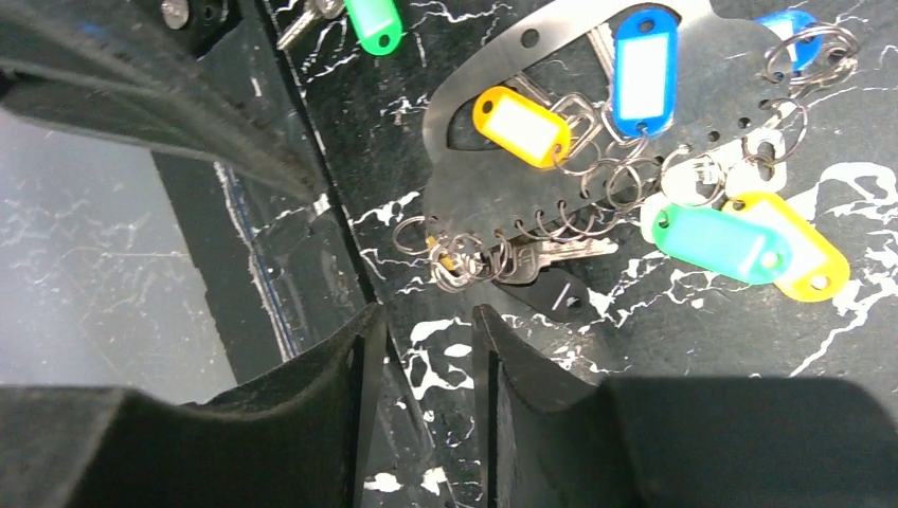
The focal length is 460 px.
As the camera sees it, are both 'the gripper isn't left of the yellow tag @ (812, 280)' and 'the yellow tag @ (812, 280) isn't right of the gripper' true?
No.
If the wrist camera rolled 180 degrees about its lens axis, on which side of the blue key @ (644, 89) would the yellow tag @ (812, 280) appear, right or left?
Left.
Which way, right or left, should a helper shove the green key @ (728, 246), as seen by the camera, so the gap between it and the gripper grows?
Right.
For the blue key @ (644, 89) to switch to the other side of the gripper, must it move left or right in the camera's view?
Left.
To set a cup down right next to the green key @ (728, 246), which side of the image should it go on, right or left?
Right.
